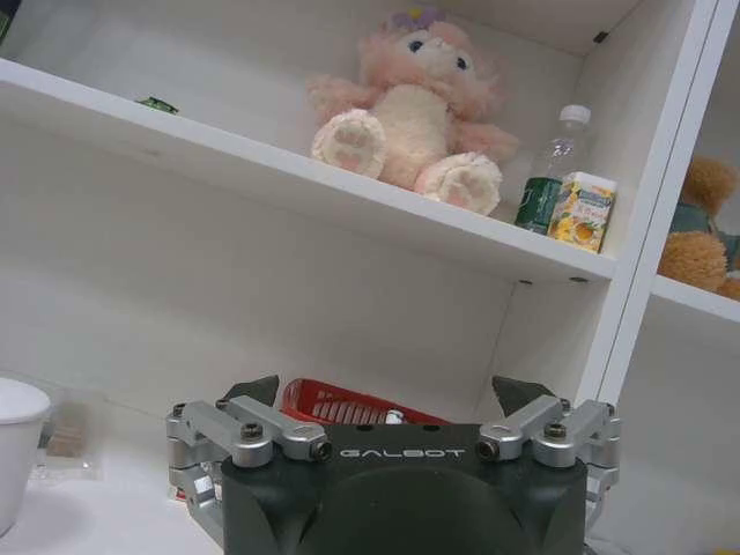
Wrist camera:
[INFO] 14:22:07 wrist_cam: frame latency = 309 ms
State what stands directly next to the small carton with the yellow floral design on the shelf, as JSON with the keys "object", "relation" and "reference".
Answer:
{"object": "plastic bottle", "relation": "next to", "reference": "small carton"}
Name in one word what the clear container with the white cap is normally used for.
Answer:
Drinking
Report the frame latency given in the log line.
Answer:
309 ms
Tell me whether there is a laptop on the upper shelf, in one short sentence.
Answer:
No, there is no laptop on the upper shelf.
What distance separates the surface at x=19, y=364 from the camera?
Answer:
0.615m
What's the straight distance from the surface at x=94, y=223 over to the white mug at x=17, y=439?
Answer:
0.386m
